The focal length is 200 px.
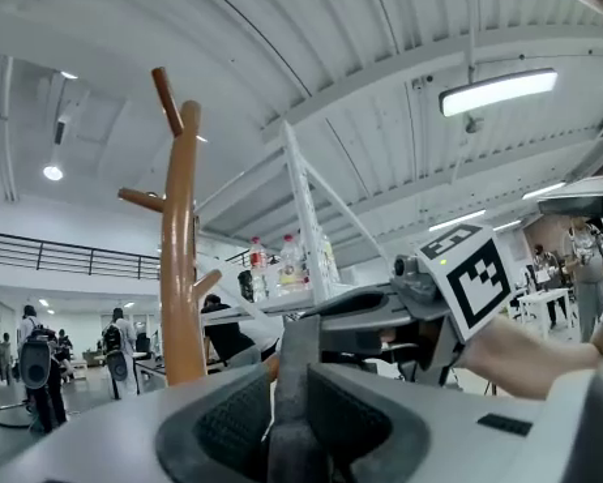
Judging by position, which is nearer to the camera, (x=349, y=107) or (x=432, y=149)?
(x=349, y=107)

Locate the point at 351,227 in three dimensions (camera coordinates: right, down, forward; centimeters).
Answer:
(33.7, -9.6, 132.1)

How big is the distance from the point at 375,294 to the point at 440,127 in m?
2.775

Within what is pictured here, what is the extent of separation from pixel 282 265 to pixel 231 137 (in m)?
1.683

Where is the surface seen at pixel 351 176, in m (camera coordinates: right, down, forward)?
(0.713, -0.930, 2.777)

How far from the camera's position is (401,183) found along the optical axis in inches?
122.62

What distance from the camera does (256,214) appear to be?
0.925 m

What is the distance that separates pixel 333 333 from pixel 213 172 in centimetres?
241.1

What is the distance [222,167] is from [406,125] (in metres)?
2.089

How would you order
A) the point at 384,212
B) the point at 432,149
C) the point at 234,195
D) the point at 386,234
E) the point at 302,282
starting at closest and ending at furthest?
the point at 302,282 < the point at 234,195 < the point at 432,149 < the point at 384,212 < the point at 386,234

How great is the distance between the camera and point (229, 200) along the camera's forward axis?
2.574 feet

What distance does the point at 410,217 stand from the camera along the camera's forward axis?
4578 mm

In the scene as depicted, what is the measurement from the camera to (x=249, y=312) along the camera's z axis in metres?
0.553

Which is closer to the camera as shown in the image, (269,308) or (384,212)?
(269,308)

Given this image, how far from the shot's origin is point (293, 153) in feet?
1.985

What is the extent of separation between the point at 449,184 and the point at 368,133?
73.75 inches

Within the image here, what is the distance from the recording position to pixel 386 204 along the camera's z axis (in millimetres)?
3265

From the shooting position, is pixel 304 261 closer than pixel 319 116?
Yes

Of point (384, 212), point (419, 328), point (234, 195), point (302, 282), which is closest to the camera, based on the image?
point (419, 328)

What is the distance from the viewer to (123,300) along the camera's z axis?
482.3 cm

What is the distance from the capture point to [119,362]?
209.5 centimetres

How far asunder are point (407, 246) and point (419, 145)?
3.552m

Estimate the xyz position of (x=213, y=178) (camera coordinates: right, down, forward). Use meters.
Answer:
(-1.041, -0.783, 2.234)
